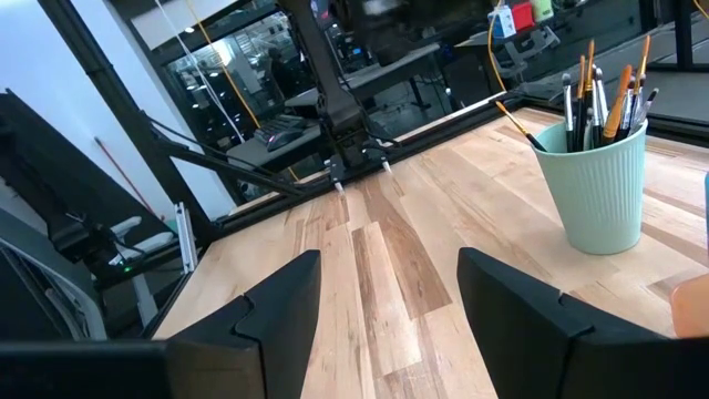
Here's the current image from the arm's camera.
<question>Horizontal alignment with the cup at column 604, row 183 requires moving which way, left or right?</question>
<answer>right</answer>
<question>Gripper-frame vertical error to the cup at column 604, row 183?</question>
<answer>2.9 cm down</answer>
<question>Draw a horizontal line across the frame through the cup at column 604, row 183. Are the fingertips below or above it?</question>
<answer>below</answer>
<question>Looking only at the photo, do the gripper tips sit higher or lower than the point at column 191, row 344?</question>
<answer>higher</answer>
